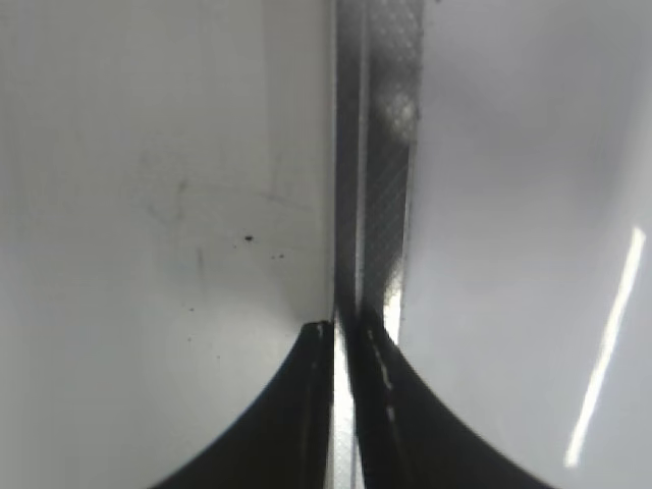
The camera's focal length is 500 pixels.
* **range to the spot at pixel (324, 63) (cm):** 9.9
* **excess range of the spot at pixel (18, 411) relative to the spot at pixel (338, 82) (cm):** 3.4
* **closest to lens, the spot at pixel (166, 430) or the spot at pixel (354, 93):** spot at pixel (354, 93)
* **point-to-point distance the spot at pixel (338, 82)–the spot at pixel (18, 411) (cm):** 11.9
